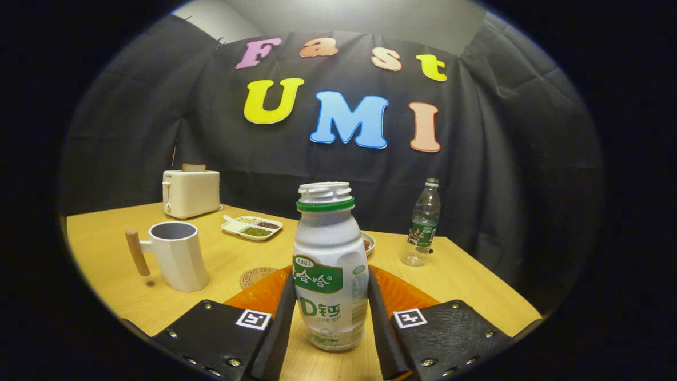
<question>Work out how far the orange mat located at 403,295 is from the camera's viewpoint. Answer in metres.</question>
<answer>About 0.091 metres from the camera.</answer>
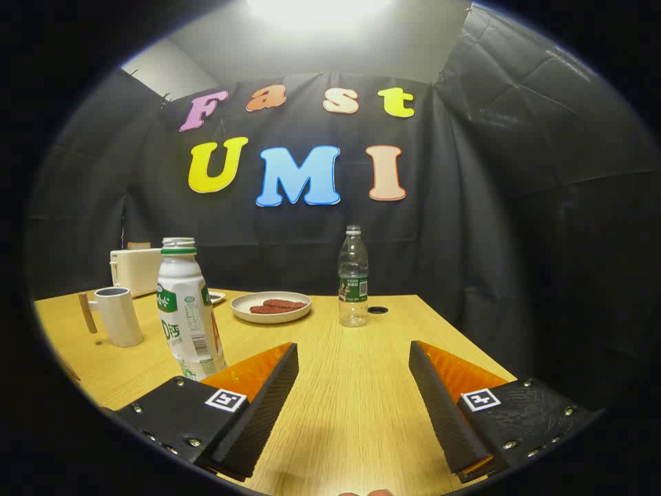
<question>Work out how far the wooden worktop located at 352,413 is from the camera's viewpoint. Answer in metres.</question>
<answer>About 0.166 metres from the camera.</answer>
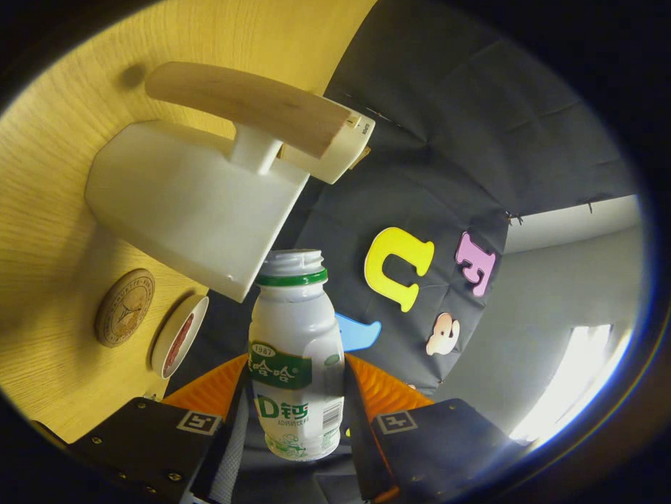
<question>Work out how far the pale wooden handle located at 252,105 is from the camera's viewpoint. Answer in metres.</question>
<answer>About 0.047 metres from the camera.</answer>
